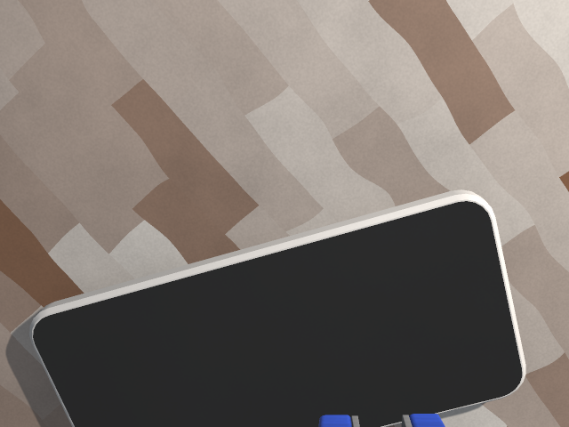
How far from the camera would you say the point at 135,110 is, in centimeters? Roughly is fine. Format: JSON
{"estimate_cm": 18}
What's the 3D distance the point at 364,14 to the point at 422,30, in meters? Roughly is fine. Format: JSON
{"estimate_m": 0.02}
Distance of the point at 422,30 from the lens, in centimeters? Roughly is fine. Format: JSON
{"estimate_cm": 17}
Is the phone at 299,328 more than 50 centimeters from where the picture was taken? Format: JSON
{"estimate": false}
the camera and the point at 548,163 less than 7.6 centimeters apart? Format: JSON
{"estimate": false}
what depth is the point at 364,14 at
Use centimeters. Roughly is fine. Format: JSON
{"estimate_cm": 17}
